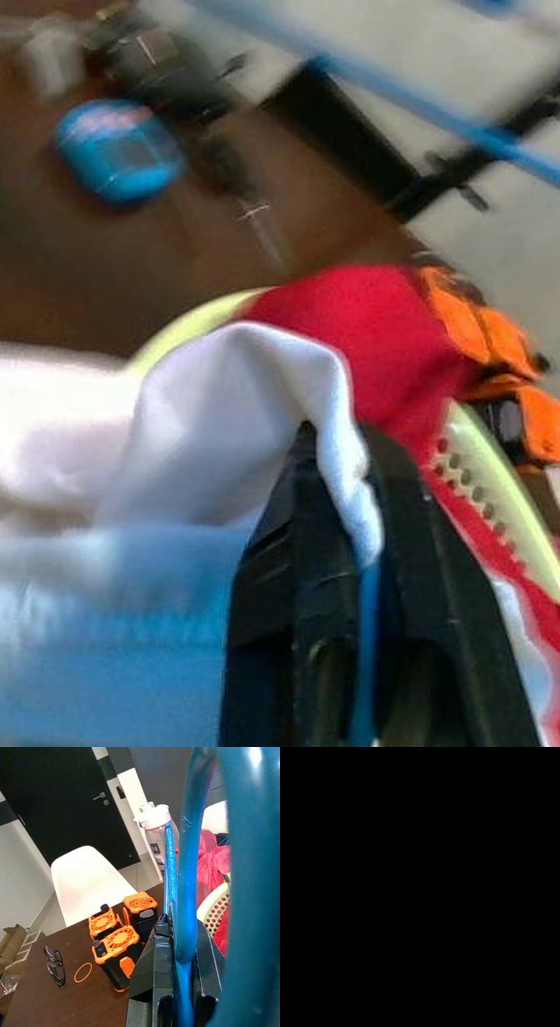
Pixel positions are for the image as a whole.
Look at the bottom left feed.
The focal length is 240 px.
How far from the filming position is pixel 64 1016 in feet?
1.406

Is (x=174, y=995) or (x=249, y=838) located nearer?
(x=249, y=838)

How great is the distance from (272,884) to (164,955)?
4.4 centimetres

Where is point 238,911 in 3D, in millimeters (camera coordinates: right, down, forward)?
(18, 4, 41)

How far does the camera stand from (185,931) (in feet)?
0.220

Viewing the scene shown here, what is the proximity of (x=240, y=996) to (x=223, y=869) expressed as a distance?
1.385 ft

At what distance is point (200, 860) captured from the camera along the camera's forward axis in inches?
18.80

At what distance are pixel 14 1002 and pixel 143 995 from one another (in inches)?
22.76

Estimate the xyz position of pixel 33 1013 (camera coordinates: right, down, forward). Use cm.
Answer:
(-20.5, 24.4, 47.2)

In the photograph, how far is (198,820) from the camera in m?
0.065

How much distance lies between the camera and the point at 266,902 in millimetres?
38

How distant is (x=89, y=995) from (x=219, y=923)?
275 mm

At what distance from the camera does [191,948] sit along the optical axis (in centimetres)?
6.8

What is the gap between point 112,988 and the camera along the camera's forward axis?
1.430 feet

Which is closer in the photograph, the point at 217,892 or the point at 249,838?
the point at 249,838

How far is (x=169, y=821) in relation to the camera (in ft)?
1.659

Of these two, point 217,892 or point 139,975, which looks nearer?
point 139,975
